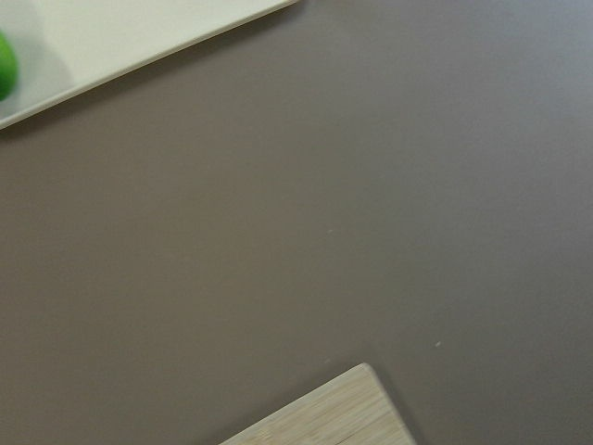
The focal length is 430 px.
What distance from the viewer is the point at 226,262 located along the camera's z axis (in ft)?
1.008

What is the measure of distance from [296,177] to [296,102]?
2.38 inches

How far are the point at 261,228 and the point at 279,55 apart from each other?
14.0 cm

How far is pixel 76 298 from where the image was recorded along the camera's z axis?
0.292 metres

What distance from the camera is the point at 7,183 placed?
0.300 meters

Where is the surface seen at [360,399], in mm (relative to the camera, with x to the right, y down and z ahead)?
(43, 117, 289)

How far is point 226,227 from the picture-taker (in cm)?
31.2

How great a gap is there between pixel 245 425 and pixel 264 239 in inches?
4.98

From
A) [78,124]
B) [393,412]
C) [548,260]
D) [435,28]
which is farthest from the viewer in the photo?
[435,28]

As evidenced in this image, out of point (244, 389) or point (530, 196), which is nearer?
point (244, 389)

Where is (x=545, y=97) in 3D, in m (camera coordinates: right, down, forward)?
(0.209, -0.107, 0.361)

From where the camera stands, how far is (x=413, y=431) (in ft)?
0.993

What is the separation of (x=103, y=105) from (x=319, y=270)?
0.200 m

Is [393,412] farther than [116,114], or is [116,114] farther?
[116,114]

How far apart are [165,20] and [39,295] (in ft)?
0.733

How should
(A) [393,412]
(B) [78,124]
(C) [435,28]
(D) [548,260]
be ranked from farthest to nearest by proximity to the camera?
(C) [435,28]
(D) [548,260]
(B) [78,124]
(A) [393,412]

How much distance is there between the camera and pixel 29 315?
287mm

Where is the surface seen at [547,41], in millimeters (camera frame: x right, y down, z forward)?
(217, -159, 372)

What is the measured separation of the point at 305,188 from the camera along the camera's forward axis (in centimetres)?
32.4

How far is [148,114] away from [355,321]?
0.215 meters

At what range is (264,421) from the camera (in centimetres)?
27.8

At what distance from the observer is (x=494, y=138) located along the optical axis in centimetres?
34.9
